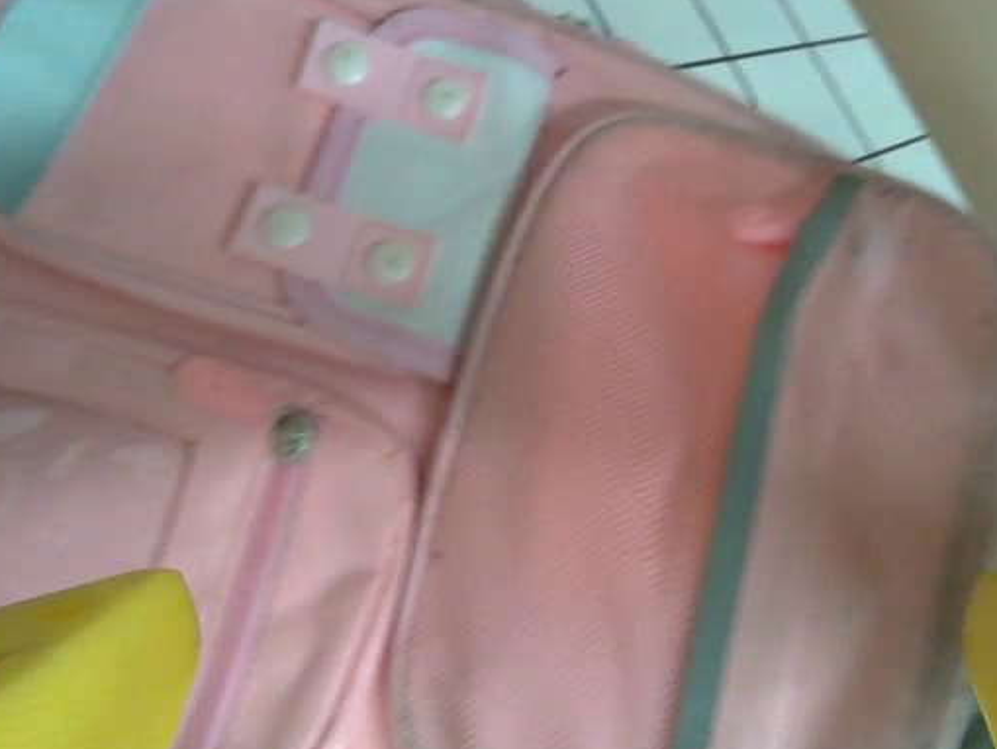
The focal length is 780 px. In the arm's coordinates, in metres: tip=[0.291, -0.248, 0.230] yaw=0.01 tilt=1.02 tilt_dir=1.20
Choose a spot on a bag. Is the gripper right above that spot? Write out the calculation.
Bag: pixel (567, 430)
Where the gripper would land: (288, 660)
Error right in the image ≈ 0.056 m
Error up in the image ≈ 0.059 m
Image right, in the arm's axes = (cos(yaw), sin(yaw)) = (cos(0.01), sin(0.01)) = (1.000, 0.010)
Image up, in the arm's axes = (-sin(yaw), cos(yaw)) = (-0.010, 1.000)
Move = error right · image right + error up · image up = 0.056 · (1.000, 0.010) + 0.059 · (-0.010, 1.000) = (0.055, 0.060) m
Target = tip + move = (0.291, -0.248) + (0.055, 0.060) = (0.346, -0.188) m
Distance to move = √(0.055² + 0.060²) = 0.081 m
Lined up (within 0.02 m)? 0.081 ≥ 0.02, so no
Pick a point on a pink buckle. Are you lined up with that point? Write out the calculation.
Pink buckle: pixel (371, 77)
Where the gripper would land: (288, 660)
Error right in the image ≈ -0.009 m (as if seen from straight overhead; perspective puts the point's pixel right of the landing spot)
Error up in the image ≈ 0.177 m
Image right, in the arm's axes = (cos(yaw), sin(yaw)) = (cos(0.01), sin(0.01)) = (1.000, 0.010)
Image up, in the arm's axes = (-sin(yaw), cos(yaw)) = (-0.010, 1.000)
Move = error right · image right + error up · image up = -0.009 · (1.000, 0.010) + 0.177 · (-0.010, 1.000) = (-0.011, 0.177) m
Target = tip + move = (0.291, -0.248) + (-0.011, 0.177) = (0.280, -0.071) m
Distance to move = √((-0.011)² + 0.177²) = 0.177 m
Lined up (within 0.02 m)? 0.177 ≥ 0.02, so no
